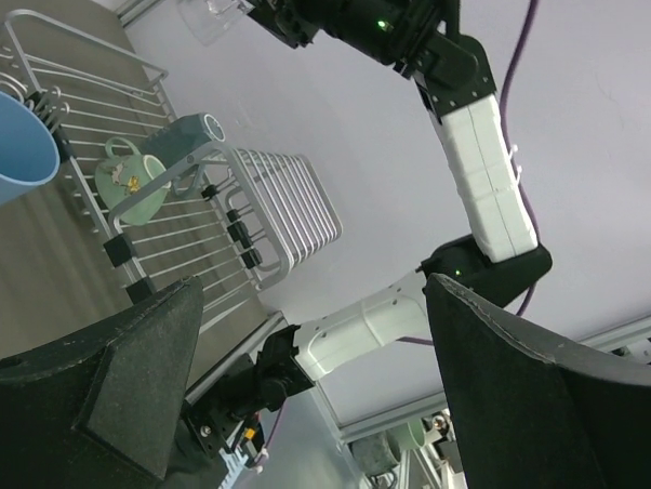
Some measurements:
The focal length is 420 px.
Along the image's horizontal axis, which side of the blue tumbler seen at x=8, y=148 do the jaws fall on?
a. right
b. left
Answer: a
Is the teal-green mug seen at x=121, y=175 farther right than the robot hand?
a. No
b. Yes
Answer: a
